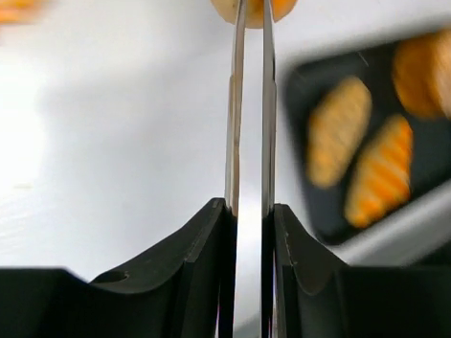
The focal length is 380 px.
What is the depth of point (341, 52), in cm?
45.3
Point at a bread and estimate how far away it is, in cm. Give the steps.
Location: (379, 189)
Endpoints: (356, 164), (408, 180)
Size in pixels = √((408 - 356)² + (180 - 164)²) = 54 px
Actual size ≈ 6.8 cm
Depth = focal length × actual size / size in pixels = 380 × 6.8 / 54 = 47.9 cm
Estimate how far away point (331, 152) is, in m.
0.435
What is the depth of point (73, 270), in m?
0.345
